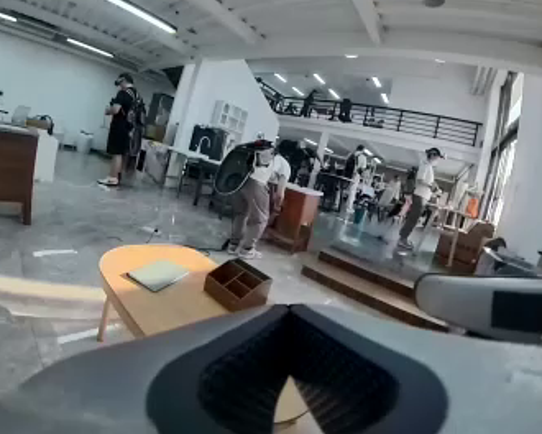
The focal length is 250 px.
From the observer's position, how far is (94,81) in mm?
4351

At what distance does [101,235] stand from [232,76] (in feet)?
13.968

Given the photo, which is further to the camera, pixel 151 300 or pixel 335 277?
pixel 335 277

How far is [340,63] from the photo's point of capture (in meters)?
4.281

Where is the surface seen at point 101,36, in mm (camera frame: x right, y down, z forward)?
(-3510, -3488, 3642)

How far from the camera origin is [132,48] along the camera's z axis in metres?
4.192

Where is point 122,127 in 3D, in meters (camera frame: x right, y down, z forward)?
(-2.153, -1.227, 3.107)

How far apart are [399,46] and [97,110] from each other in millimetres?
6000

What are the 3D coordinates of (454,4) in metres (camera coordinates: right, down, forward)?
(1.619, -1.814, 1.362)

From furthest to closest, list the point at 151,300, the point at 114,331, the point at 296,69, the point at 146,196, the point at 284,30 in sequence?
the point at 296,69, the point at 146,196, the point at 284,30, the point at 114,331, the point at 151,300

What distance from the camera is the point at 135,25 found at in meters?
3.164

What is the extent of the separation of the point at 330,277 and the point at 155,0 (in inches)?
164.92

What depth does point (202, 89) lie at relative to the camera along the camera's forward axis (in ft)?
14.123

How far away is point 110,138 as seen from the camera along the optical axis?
314.4 cm

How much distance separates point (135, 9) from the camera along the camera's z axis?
7.345ft

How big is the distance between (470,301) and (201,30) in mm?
4517

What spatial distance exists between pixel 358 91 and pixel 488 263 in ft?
16.140

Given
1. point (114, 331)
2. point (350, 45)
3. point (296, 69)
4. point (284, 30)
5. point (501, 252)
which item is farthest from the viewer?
point (296, 69)

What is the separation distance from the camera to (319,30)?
2574mm

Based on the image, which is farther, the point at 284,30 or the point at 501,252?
the point at 284,30

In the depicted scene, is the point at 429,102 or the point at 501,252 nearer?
the point at 501,252

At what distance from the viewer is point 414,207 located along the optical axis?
3.114 metres

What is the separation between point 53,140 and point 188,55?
282.8 centimetres
